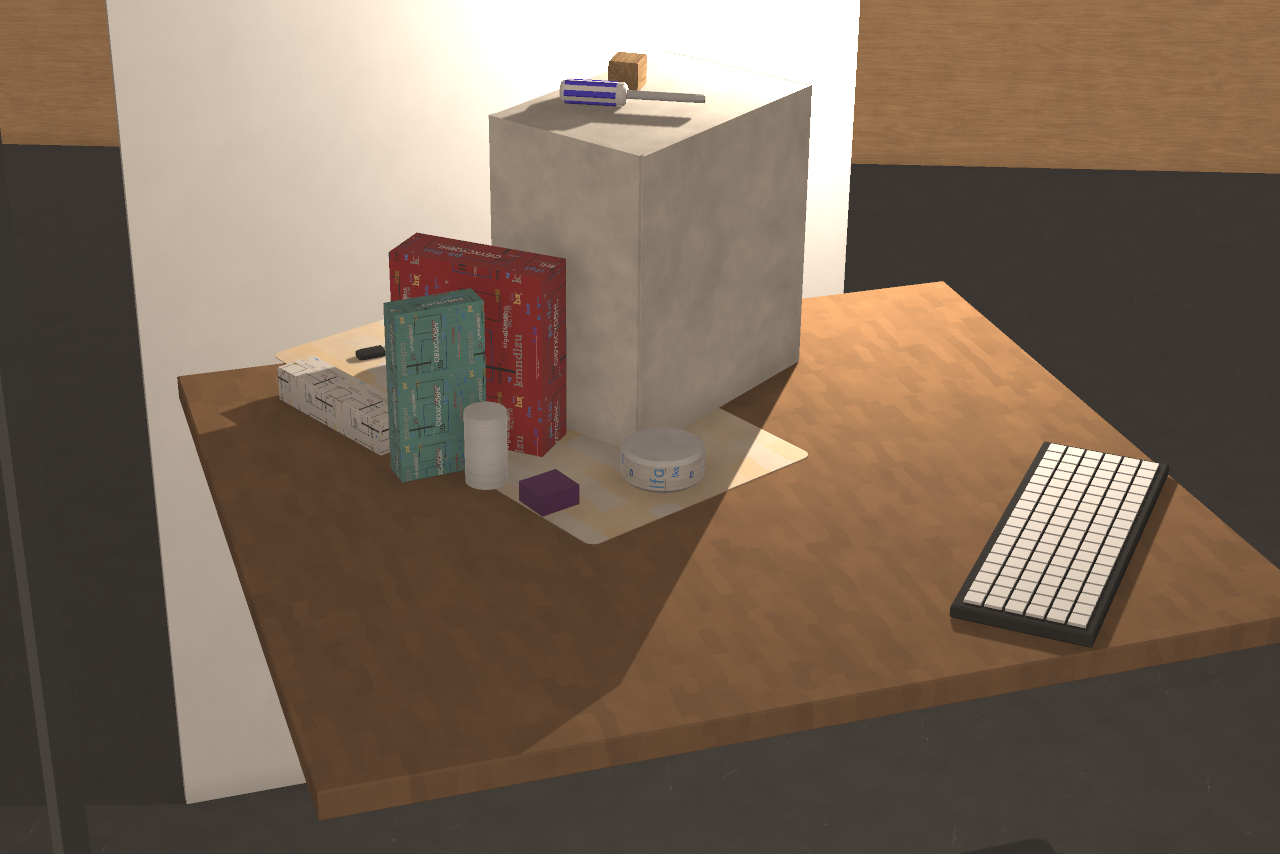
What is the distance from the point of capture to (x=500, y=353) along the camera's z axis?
221.9 centimetres

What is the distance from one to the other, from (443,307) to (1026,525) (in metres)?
0.60

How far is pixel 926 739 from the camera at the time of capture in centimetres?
320.3

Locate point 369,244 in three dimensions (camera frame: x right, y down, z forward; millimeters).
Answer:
(-342, -231, 2769)

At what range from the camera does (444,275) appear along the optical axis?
220.7 cm

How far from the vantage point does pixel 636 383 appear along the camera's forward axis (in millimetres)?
2228

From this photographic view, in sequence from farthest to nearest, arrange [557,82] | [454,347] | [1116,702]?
[1116,702]
[557,82]
[454,347]

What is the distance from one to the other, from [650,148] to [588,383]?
0.884ft

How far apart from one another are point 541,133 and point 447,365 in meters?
0.25

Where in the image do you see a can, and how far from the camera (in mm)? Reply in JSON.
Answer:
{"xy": [662, 459], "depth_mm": 2176}

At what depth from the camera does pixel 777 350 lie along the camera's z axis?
7.959ft

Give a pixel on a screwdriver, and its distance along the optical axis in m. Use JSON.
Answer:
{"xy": [615, 93], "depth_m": 2.238}

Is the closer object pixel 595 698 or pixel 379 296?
pixel 595 698

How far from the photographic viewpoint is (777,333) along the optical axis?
2.42 metres

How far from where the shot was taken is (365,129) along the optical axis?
8.863ft

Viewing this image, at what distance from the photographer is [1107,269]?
482.1 centimetres

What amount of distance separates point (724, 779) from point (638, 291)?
1129 mm

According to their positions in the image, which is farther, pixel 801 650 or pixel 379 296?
pixel 379 296

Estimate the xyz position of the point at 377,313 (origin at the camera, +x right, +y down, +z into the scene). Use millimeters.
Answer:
(-337, -146, 2814)
